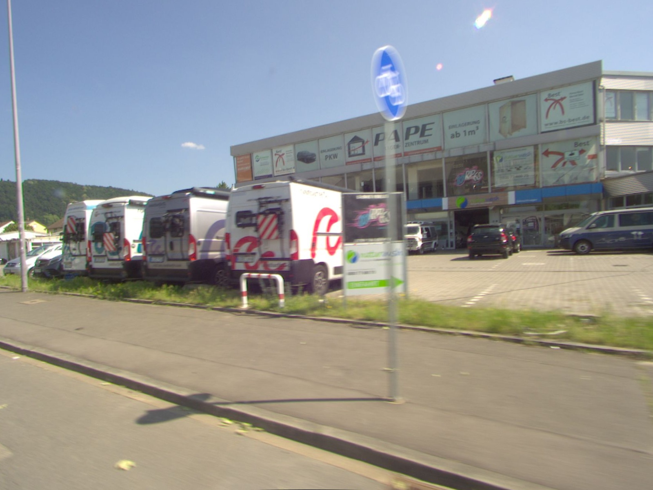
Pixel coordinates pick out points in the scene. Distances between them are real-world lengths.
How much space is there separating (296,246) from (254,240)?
1.14m

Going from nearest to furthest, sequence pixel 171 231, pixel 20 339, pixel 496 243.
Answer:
pixel 20 339
pixel 171 231
pixel 496 243

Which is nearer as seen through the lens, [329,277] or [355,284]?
[355,284]

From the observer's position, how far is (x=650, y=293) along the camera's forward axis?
8258 mm

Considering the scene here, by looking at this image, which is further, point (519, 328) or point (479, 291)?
point (479, 291)

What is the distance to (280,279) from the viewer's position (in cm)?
738

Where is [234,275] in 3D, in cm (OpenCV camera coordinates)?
(-211, 66, 903)

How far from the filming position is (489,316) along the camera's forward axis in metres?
5.99

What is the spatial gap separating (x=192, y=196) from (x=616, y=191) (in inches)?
1056

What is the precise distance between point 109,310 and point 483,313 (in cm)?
724

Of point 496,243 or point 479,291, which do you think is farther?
point 496,243

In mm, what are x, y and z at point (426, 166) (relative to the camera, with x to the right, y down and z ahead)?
(8039, -6082, 32980)

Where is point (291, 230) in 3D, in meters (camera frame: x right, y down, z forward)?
(-0.73, -0.28, 8.25)

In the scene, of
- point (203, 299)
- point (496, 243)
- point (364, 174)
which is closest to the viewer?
point (203, 299)

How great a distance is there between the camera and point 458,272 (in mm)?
14217

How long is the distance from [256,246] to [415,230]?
79.3 ft

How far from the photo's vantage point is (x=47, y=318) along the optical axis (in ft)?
25.7

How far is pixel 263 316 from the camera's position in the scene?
714 cm

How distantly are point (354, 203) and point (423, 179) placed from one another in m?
31.6

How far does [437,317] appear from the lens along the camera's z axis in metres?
6.02

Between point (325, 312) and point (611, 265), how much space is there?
12055 mm

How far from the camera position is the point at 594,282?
10001 mm

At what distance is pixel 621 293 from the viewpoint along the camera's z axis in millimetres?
8334
